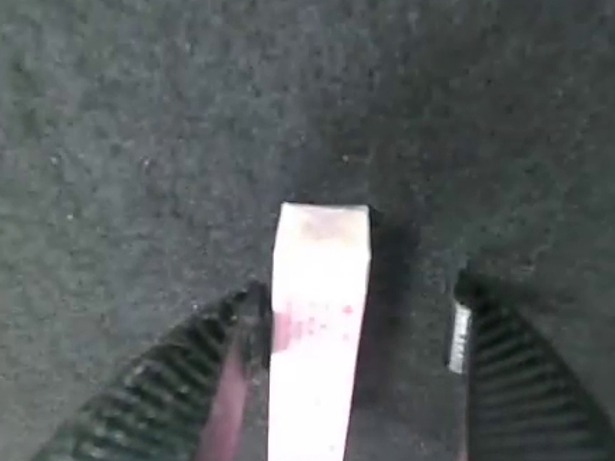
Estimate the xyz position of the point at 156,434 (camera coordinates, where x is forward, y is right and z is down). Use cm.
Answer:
(9.5, -2.2, 3.0)

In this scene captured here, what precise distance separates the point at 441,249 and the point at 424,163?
0.02 m

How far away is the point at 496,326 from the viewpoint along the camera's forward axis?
4.23 inches

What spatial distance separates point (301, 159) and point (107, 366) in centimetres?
7.4

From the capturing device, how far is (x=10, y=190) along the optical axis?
0.12 metres

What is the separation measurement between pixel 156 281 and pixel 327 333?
0.124ft

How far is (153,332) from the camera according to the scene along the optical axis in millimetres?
141

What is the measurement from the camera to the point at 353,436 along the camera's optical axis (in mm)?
153

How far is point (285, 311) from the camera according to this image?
0.393 ft

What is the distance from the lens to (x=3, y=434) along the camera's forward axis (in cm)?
17.1

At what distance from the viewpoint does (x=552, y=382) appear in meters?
0.10

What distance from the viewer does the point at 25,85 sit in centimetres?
11.0

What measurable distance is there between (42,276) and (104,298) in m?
0.01

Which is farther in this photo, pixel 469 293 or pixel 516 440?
pixel 469 293

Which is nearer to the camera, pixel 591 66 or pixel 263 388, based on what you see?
pixel 591 66

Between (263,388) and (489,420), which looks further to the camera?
(263,388)

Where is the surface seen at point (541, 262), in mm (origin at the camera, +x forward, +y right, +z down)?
(117, 43, 6)

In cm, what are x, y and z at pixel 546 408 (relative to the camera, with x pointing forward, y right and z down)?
(9.2, 3.4, 2.5)

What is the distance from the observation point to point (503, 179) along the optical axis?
0.11 metres

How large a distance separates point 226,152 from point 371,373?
59 mm
